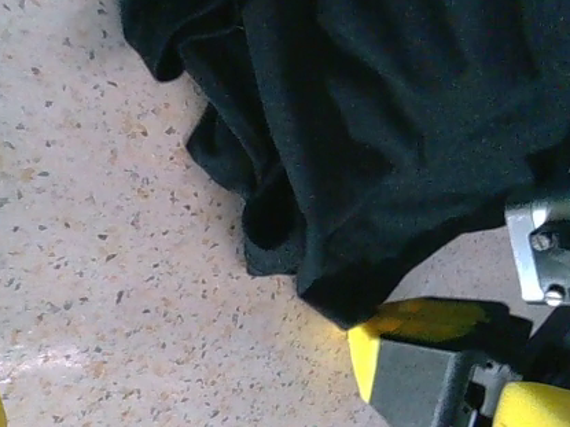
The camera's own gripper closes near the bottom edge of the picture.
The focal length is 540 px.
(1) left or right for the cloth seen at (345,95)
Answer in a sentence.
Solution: With respect to the fingers, the cloth seen at (345,95) is located on the right.
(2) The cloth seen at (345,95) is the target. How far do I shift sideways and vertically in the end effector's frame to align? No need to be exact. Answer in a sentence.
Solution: To line the gripper up with the cloth seen at (345,95) in its own frame, it should move 0.03 metres to the right and 0.03 metres up.
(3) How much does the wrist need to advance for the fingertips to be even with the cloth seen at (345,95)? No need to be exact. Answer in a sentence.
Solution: Ignoring sideways offset, the cloth seen at (345,95) is ahead of the fingertips along the gripper's pointing direction by 0.10 metres.
